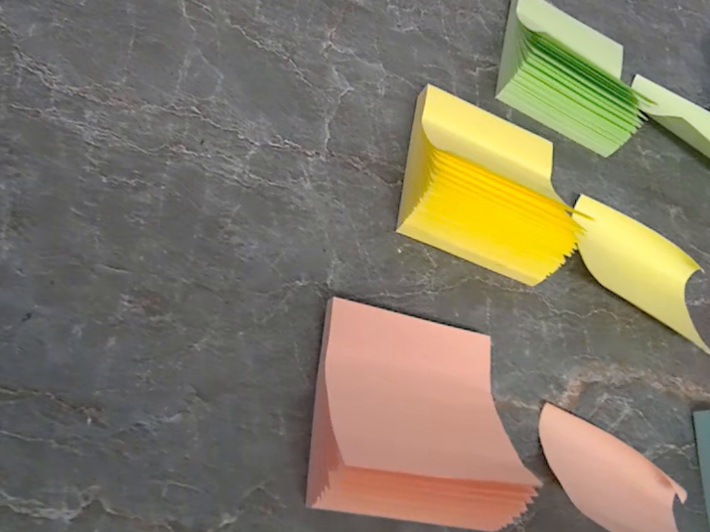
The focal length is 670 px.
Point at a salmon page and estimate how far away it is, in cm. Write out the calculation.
Location: (611, 485)
Opposite edges: (604, 527), (649, 460)
Span in the image = sqrt((649 - 604)**2 + (527 - 460)**2) = 81 px
Physical span ~ 3.6 cm
Depth = focal length * physical span / span in the image = 670 * 3.6 / 81 = 29.8 cm
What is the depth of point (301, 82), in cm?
31.9
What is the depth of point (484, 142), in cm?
33.4
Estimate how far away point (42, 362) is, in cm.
23.0
